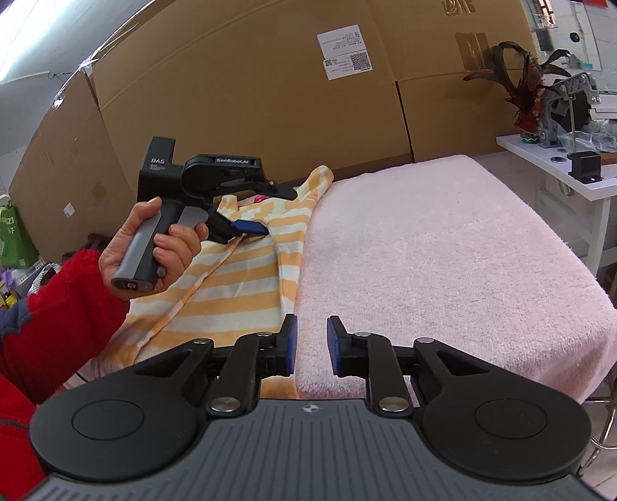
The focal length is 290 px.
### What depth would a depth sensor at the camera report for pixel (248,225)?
approximately 37.3 cm

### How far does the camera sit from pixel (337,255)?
approximately 27.4 cm

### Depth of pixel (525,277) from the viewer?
approximately 15.9 cm

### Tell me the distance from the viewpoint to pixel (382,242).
approximately 26.8 cm

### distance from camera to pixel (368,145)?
approximately 48.8 cm

